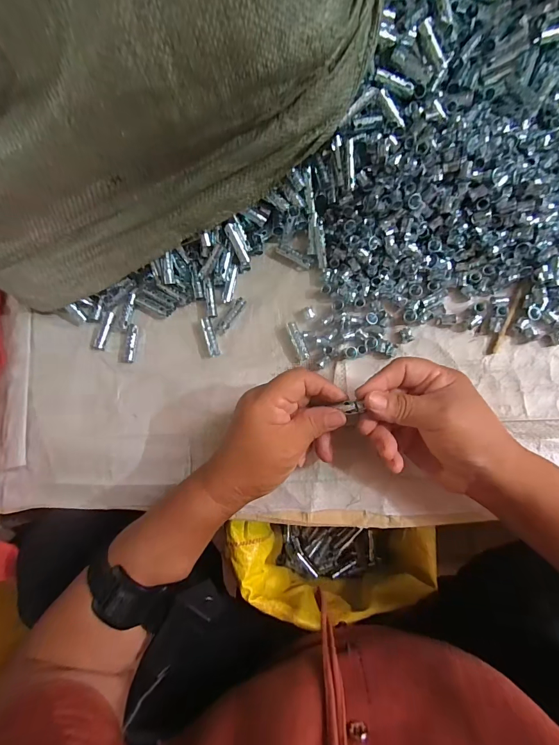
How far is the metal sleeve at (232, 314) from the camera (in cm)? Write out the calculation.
Edges: (243, 298), (216, 334)
Physical size ≈ 4.4 cm
Size in pixels = √((243 − 216)² + (334 − 298)²) = 45 px
Focal length ≈ 360 px
Distance from the camera = focal length × physical size ÷ size in pixels = 360 × 4.4 ÷ 45 = 35.2 cm
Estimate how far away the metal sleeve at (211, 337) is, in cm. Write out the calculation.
Edges: (204, 317), (215, 357)
Physical size ≈ 4.1 cm
Size in pixels = √((215 − 204)² + (357 − 317)²) = 41 px
Distance from the camera = focal length × physical size ÷ size in pixels = 360 × 4.1 ÷ 41 = 36.0 cm
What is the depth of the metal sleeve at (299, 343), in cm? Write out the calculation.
Edges: (290, 322), (304, 362)
Physical size ≈ 4.1 cm
Size in pixels = √((304 − 290)² + (362 − 322)²) = 42 px
Distance from the camera = focal length × physical size ÷ size in pixels = 360 × 4.1 ÷ 42 = 35.1 cm
